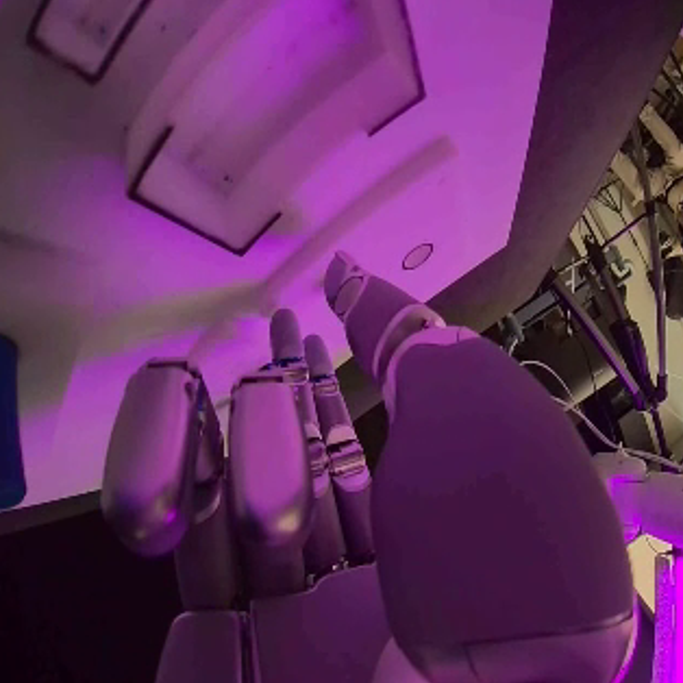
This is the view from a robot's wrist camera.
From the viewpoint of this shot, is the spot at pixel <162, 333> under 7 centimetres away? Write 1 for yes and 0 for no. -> 0
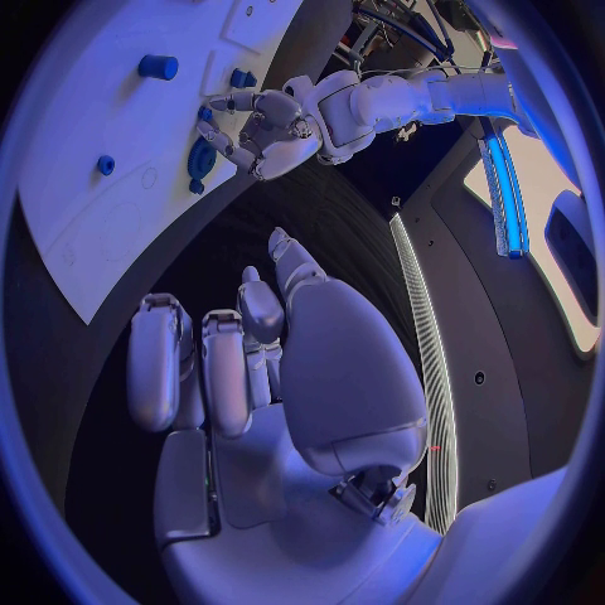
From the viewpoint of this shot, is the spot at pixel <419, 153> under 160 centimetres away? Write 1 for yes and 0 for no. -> 0
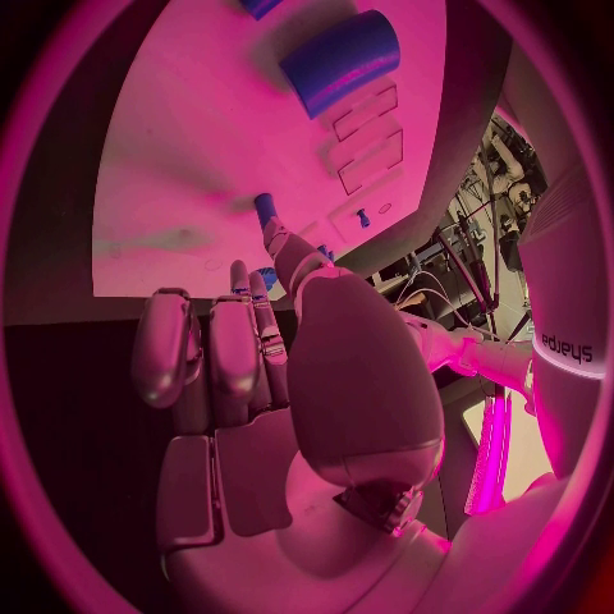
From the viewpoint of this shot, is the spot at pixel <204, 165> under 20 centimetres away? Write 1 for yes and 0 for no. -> 1
